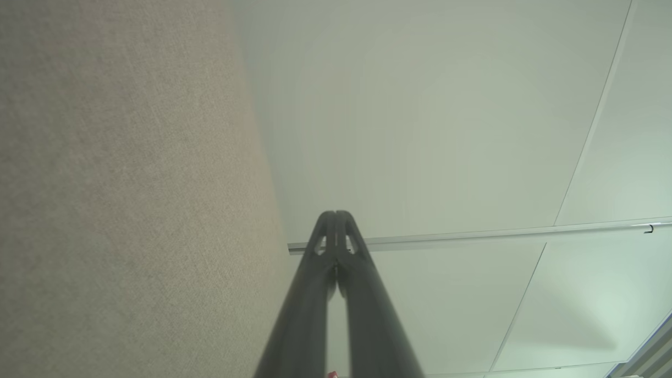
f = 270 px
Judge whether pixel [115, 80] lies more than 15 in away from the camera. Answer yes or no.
No.
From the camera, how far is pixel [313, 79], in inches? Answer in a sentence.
The distance between the lens and pixel [313, 79] is 23.4 in.
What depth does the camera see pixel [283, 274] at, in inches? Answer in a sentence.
In camera coordinates, pixel [283, 274] has a depth of 19.0 in.
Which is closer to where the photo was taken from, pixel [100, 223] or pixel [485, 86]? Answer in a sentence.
Comparing pixel [100, 223] with pixel [485, 86], the nearer to the camera is pixel [100, 223].
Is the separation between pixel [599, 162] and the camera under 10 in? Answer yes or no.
No.
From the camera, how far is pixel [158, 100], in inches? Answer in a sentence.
The camera's distance to pixel [158, 100] comes out to 8.1 in.
